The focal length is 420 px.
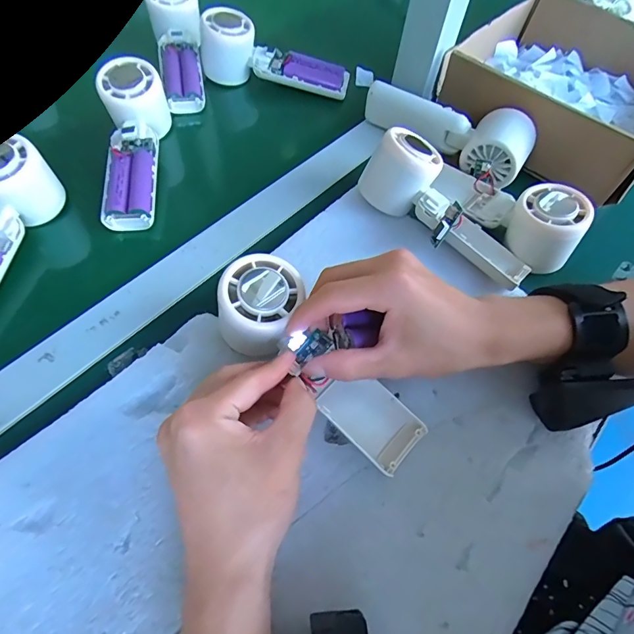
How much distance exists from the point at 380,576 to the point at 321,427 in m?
0.09

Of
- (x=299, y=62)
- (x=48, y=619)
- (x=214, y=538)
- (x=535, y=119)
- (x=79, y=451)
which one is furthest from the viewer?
(x=299, y=62)

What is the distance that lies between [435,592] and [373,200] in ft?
0.95

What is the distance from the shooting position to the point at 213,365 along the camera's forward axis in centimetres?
30.1

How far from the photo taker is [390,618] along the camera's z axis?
23.7 cm

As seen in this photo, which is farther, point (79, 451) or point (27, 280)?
point (27, 280)

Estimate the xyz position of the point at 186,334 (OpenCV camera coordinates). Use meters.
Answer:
(-0.096, 0.013, 0.313)

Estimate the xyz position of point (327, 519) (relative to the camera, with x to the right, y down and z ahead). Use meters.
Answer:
(0.006, 0.125, 0.262)

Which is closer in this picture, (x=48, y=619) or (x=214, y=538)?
(x=214, y=538)

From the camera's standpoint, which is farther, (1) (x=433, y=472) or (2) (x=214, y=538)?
(1) (x=433, y=472)

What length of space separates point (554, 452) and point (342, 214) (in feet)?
0.81

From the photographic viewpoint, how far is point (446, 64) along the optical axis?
422 mm

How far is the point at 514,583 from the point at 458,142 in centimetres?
36.5

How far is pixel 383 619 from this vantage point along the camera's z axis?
0.24 m

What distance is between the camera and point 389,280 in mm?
233

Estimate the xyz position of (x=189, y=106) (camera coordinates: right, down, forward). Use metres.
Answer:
(-0.135, -0.223, 0.450)

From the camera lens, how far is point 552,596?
0.35 m

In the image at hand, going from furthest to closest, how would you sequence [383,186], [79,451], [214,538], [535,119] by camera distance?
[535,119], [383,186], [79,451], [214,538]

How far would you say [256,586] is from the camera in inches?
7.43

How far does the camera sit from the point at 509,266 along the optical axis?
0.36 meters

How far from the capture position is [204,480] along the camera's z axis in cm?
19.9

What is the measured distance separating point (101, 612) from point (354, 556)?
14.1 cm

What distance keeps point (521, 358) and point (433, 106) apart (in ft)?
0.88
